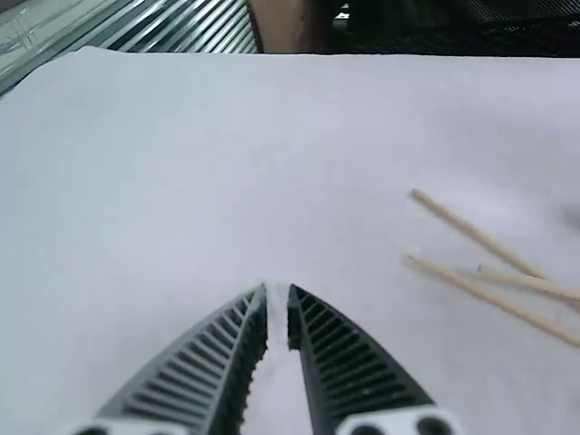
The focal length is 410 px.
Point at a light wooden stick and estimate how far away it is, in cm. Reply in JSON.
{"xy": [421, 197], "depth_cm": 27.6}
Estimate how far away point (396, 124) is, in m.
0.337
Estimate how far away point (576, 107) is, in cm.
32.3
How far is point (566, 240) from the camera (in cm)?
24.0
